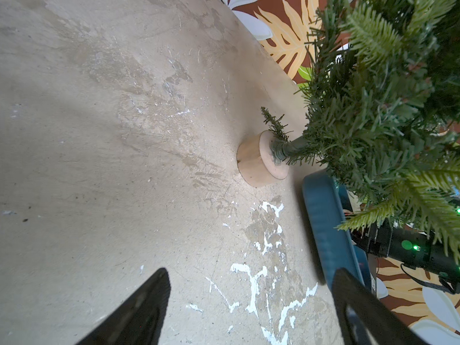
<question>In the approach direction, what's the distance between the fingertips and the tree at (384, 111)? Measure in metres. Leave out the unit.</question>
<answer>0.066</answer>
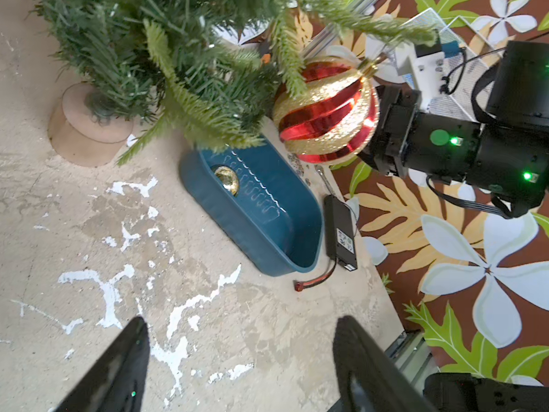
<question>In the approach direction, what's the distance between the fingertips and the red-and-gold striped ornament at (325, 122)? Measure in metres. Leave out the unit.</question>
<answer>0.132</answer>
